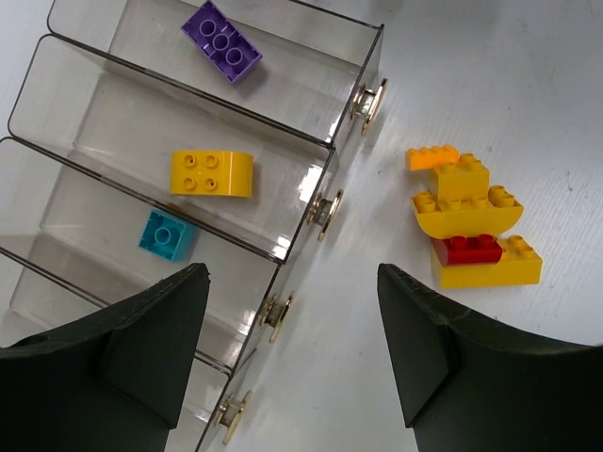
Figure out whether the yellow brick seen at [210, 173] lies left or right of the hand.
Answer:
left
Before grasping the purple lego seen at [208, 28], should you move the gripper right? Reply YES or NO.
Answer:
NO
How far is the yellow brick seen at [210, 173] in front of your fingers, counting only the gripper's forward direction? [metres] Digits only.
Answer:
0.114
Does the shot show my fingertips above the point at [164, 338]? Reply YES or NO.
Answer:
YES
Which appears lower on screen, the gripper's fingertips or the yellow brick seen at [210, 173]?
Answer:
the gripper's fingertips
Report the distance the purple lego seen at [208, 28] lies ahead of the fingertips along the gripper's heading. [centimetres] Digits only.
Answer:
21.9
